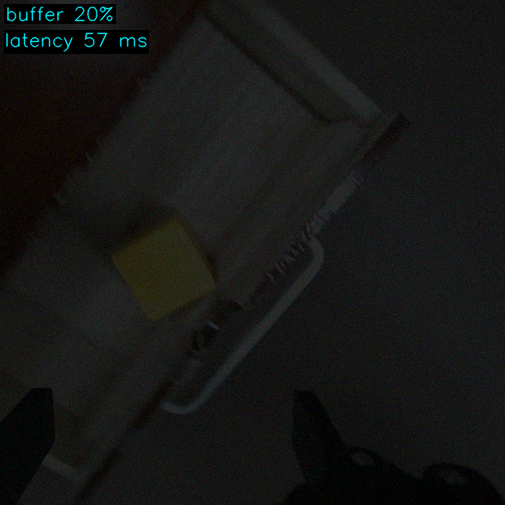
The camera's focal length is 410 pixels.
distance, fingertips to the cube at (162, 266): 4.4 in
